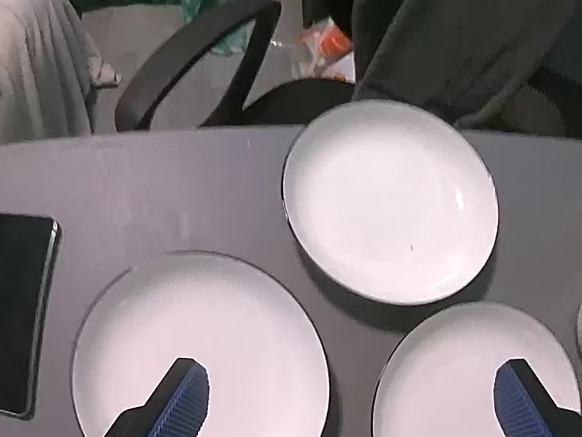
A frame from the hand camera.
Hit the black phone sideways toward the farthest side edge of the frame. Which way is that, right or left?
[A] right [B] left
A
Would the large white plate at [390, 198] be left of centre in a horizontally flipped copy of this image?
[A] no [B] yes
B
Would the large white plate at [390, 198] have to move rightward in the picture to reach its centre?
[A] yes [B] no
B
